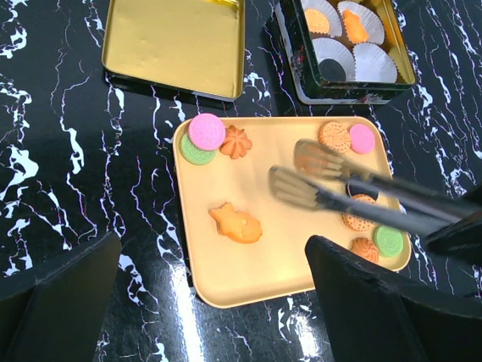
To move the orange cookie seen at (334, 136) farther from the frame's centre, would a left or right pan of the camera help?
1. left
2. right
1
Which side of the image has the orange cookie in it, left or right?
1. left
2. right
2
